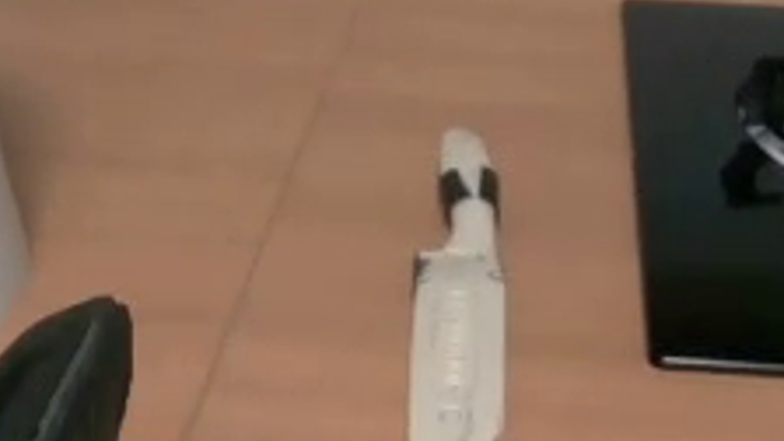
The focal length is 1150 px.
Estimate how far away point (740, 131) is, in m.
0.678
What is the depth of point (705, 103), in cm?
70.6
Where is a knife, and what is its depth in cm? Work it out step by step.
Location: (460, 271)
Edge pixels: (414, 313), (502, 313)
Span in the image = 502 − 414 = 88 px
True span ≈ 3.9 cm
Depth = focal length × true span ÷ span in the image = 1150 × 3.9 ÷ 88 = 51.0 cm
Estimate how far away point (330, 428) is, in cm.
46.8
